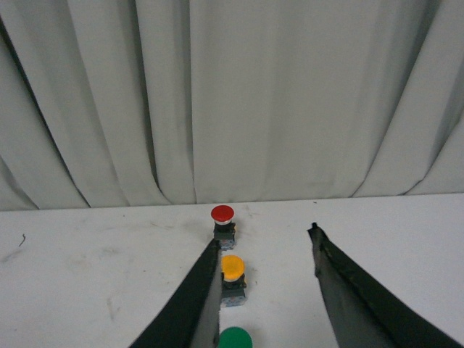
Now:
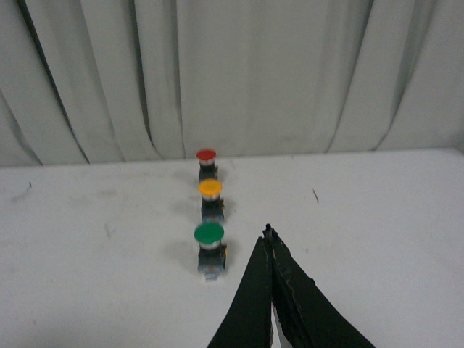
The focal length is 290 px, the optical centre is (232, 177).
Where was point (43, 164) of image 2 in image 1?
[38, 208]
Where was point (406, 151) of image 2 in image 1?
[441, 196]
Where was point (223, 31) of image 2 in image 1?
[245, 75]
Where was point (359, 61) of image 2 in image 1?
[401, 107]
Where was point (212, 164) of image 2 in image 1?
[229, 223]
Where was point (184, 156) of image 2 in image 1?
[195, 202]
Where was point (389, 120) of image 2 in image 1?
[427, 166]
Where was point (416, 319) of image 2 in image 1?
out of view
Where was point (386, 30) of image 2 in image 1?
[436, 74]
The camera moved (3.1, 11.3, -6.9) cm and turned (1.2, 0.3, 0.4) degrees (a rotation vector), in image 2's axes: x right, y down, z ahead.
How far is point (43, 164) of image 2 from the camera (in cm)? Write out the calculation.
In image 1: (38, 208)
Lens distortion: small
Without the rotation = (38, 208) rotated by (-1.2, -0.3, -0.4) degrees = (36, 216)
Parallax in y = 216 - 164 = 52 px
Pixels from centre = 216 - 177 = 39 px
Depth = (focal length * move down - pixels from centre * move ahead) / parallax = (290 * 11.3 - 39 * (-6.9)) / 52 = (3277 - (-269.1)) / 52 = 3546.1 / 52 = 68.2 cm
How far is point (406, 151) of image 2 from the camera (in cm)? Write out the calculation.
In image 1: (441, 196)
Lens distortion: small
Without the rotation = (441, 196) rotated by (-1.2, -0.3, -0.4) degrees = (439, 201)
Parallax in y = 201 - 151 = 50 px
Pixels from centre = 201 - 177 = 24 px
Depth = (focal length * move down - pixels from centre * move ahead) / parallax = (290 * 11.3 - 24 * (-6.9)) / 50 = (3277 - (-165.6)) / 50 = 3442.6 / 50 = 68.9 cm
